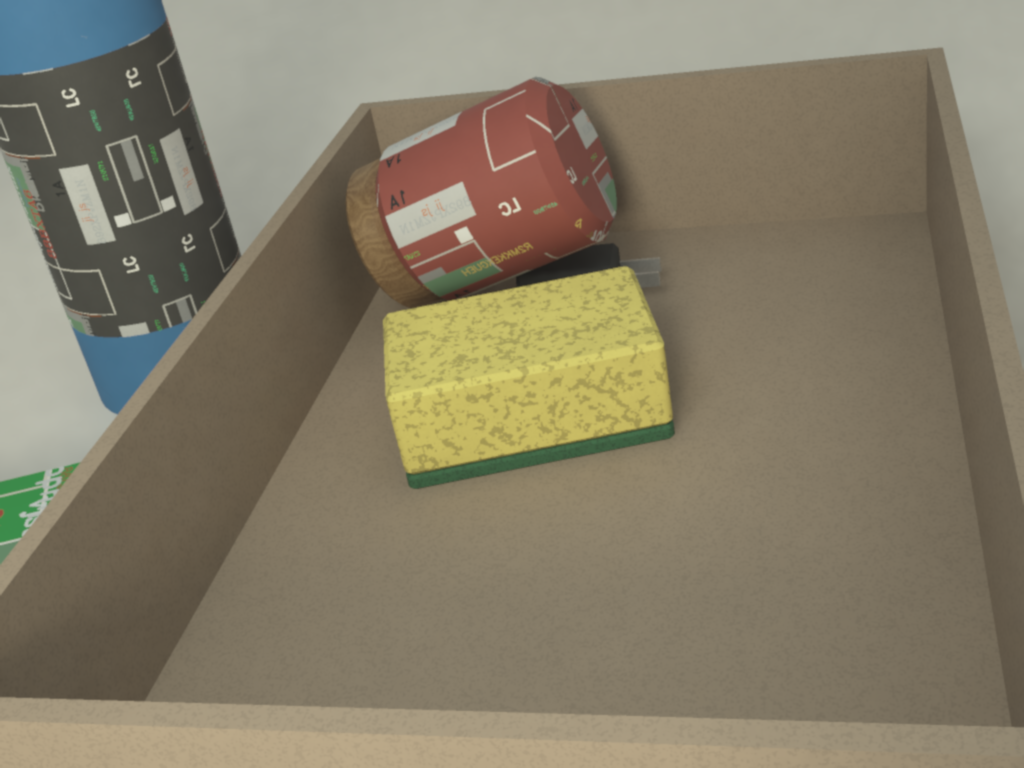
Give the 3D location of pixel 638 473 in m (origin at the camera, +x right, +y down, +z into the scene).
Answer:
(0.044, 0.031, 0.443)

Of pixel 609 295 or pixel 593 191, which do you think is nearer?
pixel 609 295

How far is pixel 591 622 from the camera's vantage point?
384 mm

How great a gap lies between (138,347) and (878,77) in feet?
1.074

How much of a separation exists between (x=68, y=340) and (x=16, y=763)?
352 mm

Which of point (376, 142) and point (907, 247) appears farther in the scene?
point (376, 142)

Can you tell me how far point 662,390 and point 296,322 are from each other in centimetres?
15.2

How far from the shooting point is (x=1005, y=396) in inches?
12.75

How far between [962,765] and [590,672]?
14.5cm

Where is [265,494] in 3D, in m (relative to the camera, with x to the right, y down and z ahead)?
(-0.090, 0.041, 0.470)

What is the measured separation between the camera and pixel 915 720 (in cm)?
33.3

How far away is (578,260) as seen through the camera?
0.542 metres

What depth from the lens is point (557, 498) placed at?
439 mm

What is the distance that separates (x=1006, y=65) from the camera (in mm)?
707

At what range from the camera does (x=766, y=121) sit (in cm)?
56.2

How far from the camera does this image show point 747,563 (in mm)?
395

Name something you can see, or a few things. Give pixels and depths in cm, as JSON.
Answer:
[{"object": "sponge", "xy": [525, 377], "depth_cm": 43.7}]

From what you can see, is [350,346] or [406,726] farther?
[350,346]
